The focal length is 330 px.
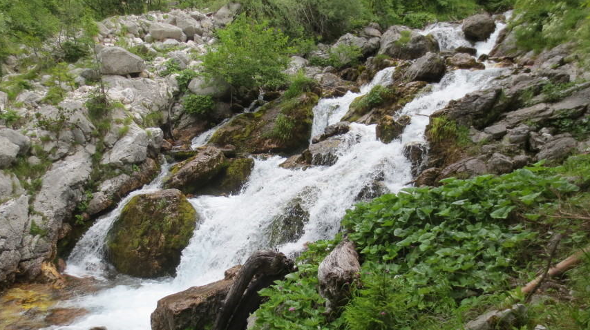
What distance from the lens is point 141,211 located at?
8.88m

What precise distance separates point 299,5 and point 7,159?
17.0 metres

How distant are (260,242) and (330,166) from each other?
3.41m

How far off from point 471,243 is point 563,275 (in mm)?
655

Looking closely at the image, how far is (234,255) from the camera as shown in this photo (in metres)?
7.96

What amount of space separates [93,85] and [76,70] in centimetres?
133

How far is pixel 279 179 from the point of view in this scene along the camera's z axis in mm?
10215

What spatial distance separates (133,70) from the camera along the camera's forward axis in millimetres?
13623

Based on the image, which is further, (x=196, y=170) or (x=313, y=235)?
(x=196, y=170)

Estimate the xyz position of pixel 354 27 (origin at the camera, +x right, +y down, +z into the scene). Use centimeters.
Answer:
(363, -858, 2094)

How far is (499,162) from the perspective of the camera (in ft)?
22.1

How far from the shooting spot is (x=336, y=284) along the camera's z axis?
3.11 m

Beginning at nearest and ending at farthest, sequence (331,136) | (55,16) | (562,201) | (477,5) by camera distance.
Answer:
(562,201), (331,136), (55,16), (477,5)

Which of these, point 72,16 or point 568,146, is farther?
point 72,16

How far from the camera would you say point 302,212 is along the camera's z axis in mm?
8125

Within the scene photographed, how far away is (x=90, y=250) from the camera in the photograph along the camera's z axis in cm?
885

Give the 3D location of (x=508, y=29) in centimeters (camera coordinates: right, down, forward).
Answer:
(963, -612, 1566)

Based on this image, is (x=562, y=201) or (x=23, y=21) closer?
(x=562, y=201)

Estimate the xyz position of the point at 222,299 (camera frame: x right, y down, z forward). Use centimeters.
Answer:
(-117, 218, 513)

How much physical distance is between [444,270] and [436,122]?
6953mm

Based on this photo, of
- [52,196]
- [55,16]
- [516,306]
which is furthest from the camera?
[55,16]

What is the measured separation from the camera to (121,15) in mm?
19810

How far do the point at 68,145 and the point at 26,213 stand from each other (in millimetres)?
2541
